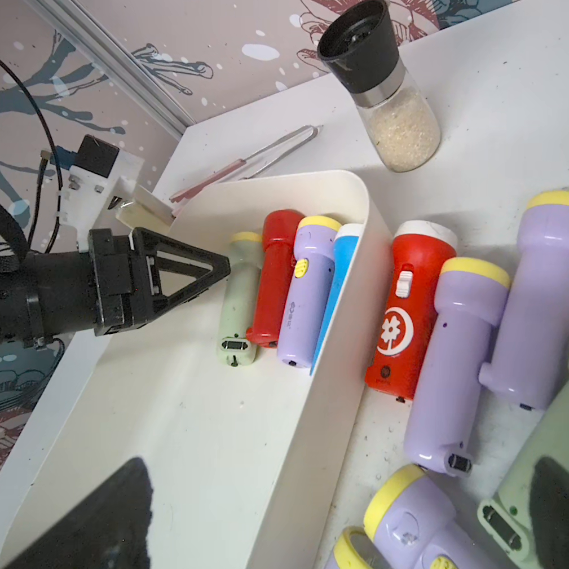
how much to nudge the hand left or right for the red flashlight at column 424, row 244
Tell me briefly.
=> Looks like 2.3 inches to the right.
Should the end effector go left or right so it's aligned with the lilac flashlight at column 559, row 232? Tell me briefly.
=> Right, no doubt.
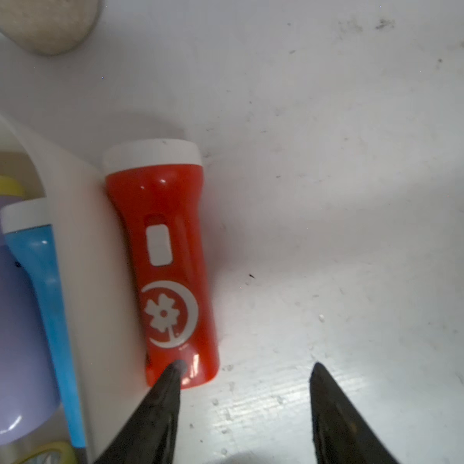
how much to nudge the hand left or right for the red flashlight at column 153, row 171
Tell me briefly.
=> Looks like 1.6 inches to the left.
